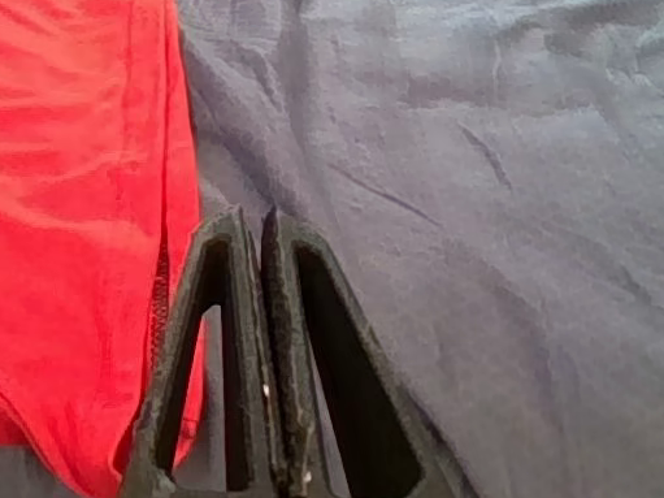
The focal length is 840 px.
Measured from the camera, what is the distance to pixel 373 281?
1.126 ft

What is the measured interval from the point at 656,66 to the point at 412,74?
0.129m

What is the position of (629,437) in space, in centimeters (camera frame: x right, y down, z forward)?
(10.7, 6.9, 33.0)

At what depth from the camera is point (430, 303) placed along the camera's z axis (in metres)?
0.330

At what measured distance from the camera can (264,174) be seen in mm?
364

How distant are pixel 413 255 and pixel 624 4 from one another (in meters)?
0.272

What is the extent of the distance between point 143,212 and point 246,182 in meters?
0.048

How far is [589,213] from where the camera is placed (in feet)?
1.245

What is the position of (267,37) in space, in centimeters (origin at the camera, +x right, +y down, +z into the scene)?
(-3.7, -11.5, 45.9)

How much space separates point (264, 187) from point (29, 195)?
102 mm

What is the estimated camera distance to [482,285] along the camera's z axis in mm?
341

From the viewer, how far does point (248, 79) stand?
0.420 m

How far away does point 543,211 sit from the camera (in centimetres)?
37.5

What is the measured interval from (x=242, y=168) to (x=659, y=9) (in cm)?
29.3

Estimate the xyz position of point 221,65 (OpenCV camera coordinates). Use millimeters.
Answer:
(-57, -93, 422)

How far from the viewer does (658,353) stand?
0.349 meters

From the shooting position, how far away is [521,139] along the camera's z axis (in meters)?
0.411

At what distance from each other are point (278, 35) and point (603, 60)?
0.172 metres
